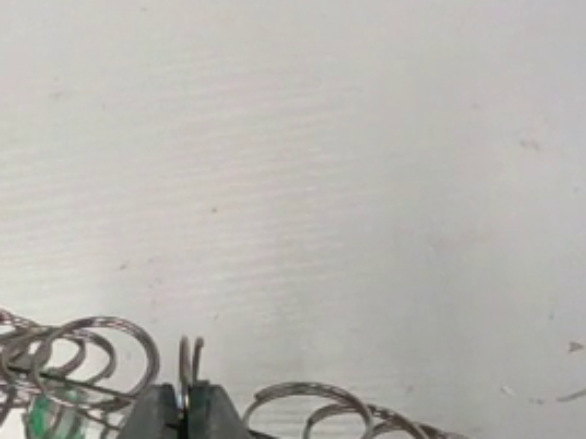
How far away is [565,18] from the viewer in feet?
1.260

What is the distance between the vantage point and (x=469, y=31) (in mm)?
385

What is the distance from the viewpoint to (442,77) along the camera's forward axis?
38.0 cm

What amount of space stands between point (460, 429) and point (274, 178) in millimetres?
117

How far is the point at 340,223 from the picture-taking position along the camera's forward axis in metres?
0.364

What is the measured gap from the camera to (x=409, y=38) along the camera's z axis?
386 mm

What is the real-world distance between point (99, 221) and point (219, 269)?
2.08 inches

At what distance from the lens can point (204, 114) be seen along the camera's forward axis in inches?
15.02

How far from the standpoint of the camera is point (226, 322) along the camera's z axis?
0.355m

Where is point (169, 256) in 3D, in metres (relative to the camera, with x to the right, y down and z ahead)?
(-0.049, 0.015, 0.364)

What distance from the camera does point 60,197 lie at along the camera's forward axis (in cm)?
37.4

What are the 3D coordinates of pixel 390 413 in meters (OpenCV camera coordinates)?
(0.034, 0.070, 0.340)

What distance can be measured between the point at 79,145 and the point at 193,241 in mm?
64

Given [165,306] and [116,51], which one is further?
[116,51]

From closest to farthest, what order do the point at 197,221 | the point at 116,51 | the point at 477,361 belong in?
the point at 477,361, the point at 197,221, the point at 116,51

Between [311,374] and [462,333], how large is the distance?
56 mm

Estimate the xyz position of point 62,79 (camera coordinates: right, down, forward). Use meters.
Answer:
(-0.097, -0.058, 0.391)

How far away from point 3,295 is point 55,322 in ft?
0.081

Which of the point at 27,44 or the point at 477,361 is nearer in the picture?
the point at 477,361

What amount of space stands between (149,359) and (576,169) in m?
0.174

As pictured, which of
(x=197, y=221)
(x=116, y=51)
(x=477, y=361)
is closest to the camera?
(x=477, y=361)

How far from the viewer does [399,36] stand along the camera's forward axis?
0.387 metres

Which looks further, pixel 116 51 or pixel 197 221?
pixel 116 51
